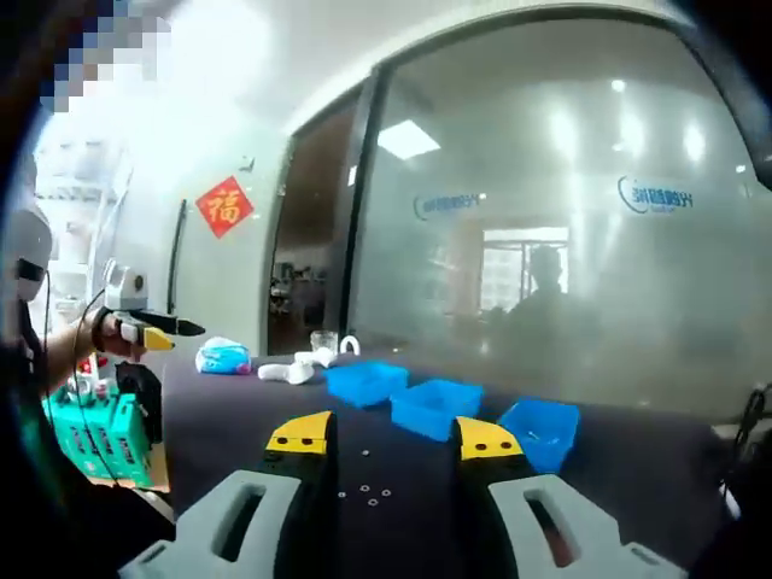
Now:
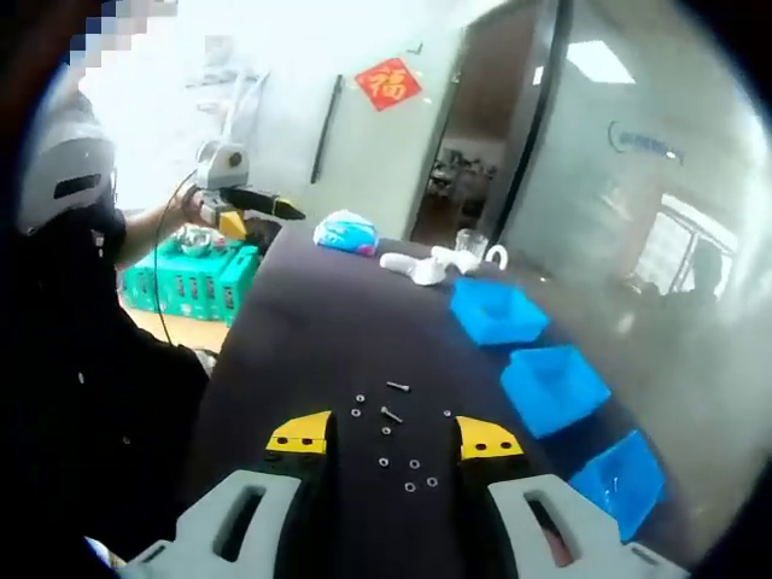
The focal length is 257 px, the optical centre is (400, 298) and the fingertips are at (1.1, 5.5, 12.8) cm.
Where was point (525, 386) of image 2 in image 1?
[416, 416]
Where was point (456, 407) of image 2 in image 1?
[370, 447]
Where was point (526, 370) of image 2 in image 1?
[410, 406]
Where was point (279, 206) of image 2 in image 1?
[181, 325]
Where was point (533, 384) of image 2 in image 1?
[423, 411]
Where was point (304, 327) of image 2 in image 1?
[225, 439]
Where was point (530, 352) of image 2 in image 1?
[406, 393]
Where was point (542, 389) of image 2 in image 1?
[432, 411]
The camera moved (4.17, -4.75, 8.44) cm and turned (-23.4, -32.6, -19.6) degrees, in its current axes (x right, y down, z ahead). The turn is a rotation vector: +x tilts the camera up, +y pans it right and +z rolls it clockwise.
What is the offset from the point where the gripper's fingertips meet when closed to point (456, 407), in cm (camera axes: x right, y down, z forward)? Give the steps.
Match in image 1: (370, 447)
Lens distortion: too large to triangulate
Depth ≈ 27.6 cm
Right of the camera ≈ 6.6 cm
Down from the camera ≈ 12.8 cm
Offset = (right, down, depth) - fingertips = (6.6, 12.8, 27.6) - (1.1, 5.5, 12.8) = (5.5, 7.3, 14.8) cm
If I closed now, would that point be between the fingertips? no
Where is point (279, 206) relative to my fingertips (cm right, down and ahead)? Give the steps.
Match in image 1: (181, 325)
Lens distortion: too large to triangulate
Depth ≈ 26.2 cm
Right of the camera ≈ -14.2 cm
Down from the camera ≈ -10.7 cm
Offset = (right, down, depth) - fingertips = (-14.2, -10.7, 26.2) - (1.1, 5.5, 12.8) = (-15.3, -16.2, 13.4) cm
If I closed now, would that point be between the fingertips? no
